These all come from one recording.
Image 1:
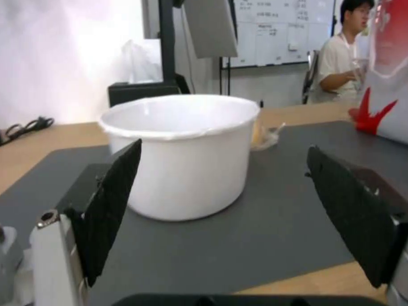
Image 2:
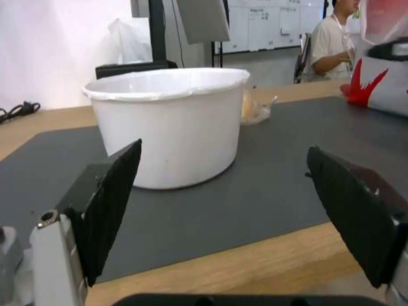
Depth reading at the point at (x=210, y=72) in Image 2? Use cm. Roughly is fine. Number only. 40
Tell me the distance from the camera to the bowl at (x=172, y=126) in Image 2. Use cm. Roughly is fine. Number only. 24
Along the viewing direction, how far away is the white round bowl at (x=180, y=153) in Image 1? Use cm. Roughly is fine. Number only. 24
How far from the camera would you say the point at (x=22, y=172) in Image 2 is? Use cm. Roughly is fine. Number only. 32
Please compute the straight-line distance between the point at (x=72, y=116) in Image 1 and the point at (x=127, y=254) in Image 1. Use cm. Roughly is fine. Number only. 65
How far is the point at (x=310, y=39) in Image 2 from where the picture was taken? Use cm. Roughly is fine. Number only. 207
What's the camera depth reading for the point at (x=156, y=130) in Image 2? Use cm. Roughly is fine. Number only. 24
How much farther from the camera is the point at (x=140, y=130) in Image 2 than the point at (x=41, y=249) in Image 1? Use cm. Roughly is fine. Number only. 17
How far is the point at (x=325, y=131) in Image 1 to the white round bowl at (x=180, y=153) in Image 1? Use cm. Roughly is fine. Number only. 46
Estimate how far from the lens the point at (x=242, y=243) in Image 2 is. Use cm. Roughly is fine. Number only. 20
